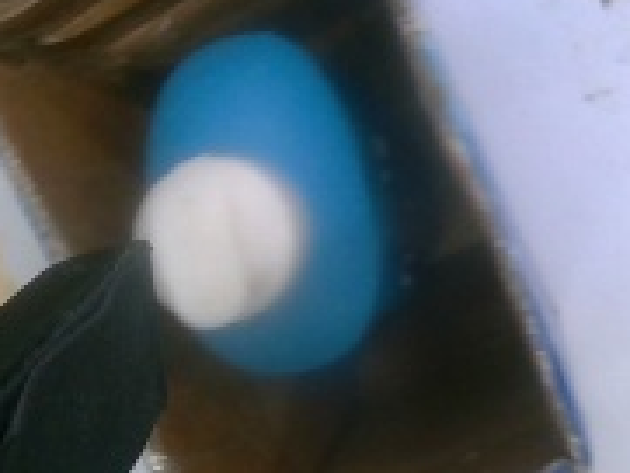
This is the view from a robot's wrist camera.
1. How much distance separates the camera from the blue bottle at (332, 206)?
169 millimetres
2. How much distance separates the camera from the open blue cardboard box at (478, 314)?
322 millimetres
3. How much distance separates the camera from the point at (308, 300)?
166 millimetres
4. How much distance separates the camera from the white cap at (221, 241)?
140 millimetres
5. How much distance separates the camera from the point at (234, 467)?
218 millimetres
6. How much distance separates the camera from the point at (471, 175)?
164 millimetres
